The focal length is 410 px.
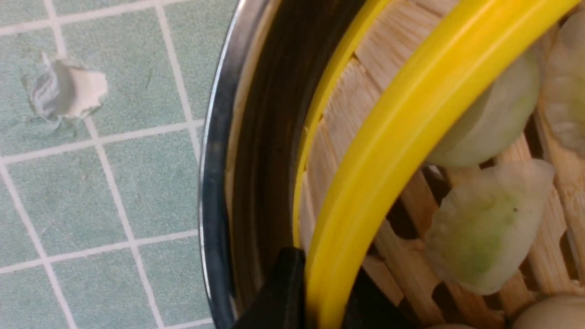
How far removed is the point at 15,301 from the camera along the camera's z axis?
0.189 meters

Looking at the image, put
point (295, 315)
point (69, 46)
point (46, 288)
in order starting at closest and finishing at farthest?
point (295, 315) → point (69, 46) → point (46, 288)

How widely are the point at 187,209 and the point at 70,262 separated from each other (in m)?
0.058

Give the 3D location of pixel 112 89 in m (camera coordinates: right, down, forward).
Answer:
(-0.076, -0.033, 0.167)

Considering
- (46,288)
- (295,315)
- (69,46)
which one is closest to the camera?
(295,315)

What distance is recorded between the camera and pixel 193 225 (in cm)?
18.7

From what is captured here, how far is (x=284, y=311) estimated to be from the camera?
0.082 metres

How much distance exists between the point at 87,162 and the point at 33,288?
0.067m

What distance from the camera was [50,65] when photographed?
16.1 centimetres

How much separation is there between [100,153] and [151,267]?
0.185 ft

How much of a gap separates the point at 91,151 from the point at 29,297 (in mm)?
77

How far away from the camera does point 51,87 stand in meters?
0.163

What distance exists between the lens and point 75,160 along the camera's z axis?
0.567 feet

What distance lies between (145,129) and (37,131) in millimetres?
42

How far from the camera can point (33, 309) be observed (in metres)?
0.191

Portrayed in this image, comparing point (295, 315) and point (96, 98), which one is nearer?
point (295, 315)

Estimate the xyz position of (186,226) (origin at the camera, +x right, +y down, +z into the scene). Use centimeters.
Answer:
(-5.2, 2.5, 18.7)

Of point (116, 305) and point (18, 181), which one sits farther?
point (116, 305)

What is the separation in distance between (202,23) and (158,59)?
0.023 metres

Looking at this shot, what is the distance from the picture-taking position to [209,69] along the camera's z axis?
0.169m

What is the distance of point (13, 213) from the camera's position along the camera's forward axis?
0.581ft

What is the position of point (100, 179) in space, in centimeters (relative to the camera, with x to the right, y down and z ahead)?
(-8.5, 0.3, 17.7)

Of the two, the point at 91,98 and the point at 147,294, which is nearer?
the point at 91,98
